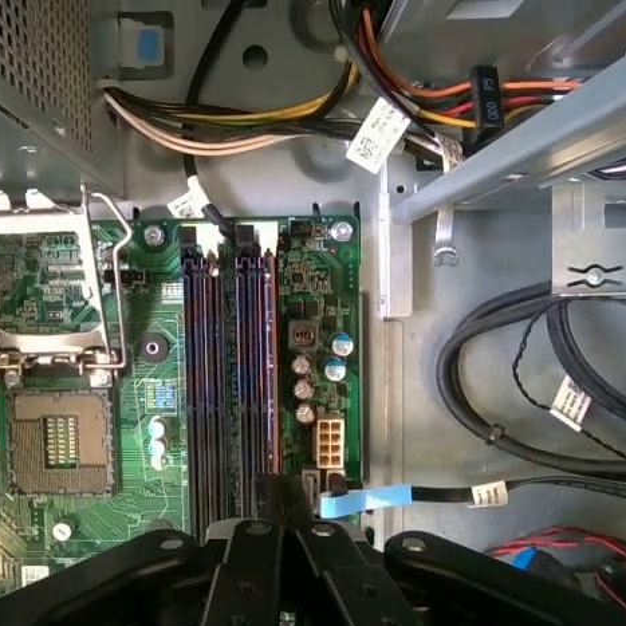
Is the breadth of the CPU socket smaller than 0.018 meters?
No
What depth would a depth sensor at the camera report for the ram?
0.196 meters
